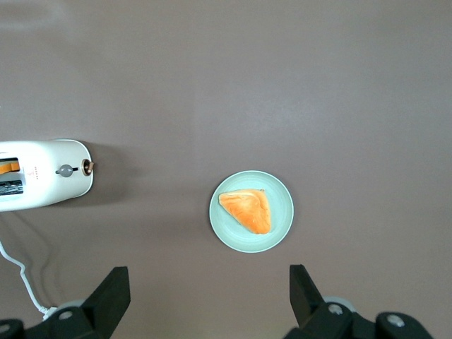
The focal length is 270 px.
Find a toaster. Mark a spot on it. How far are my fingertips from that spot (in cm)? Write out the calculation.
Where the fingertips would meet: pixel (212, 263), depth ≈ 15.5 cm
Toaster: pixel (42, 183), depth ≈ 49.5 cm
Forward = object depth − fingertip depth = 49.5 − 15.5 = 34.0 cm
Right of the fingertips ≈ -33.3 cm
Down from the fingertips ≈ -2.8 cm
Distance = √(forward² + right² + down²) = √(34.0² + (-33.3)² + (-2.8)²) = 47.7 cm
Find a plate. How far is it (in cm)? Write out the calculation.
Position in the image: (282, 212)
Opposite edges: (209, 211), (293, 211)
Size in pixels = 293 − 209 = 84 px
Real size ≈ 20.0 cm
Depth = focal length × real size ÷ size in pixels = 270 × 20.0 ÷ 84 = 64.3 cm
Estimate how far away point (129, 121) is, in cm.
64.4
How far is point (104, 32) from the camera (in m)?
0.626
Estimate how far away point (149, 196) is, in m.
0.659
